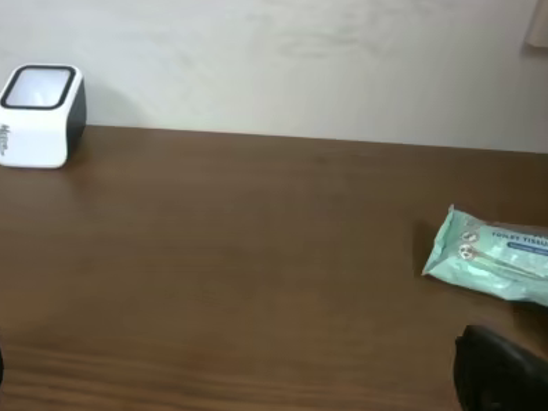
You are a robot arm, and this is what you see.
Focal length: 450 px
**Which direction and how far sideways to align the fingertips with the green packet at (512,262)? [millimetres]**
Should be 224 mm right.

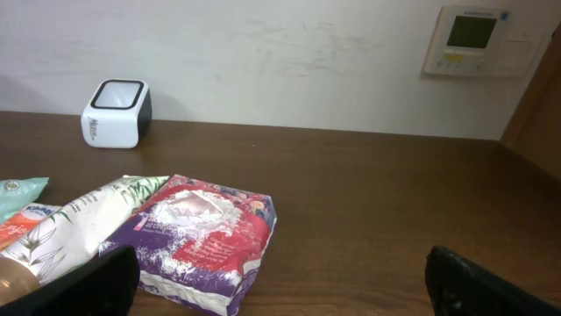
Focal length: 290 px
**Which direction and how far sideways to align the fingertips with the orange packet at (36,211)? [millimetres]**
Should be 266 mm left.

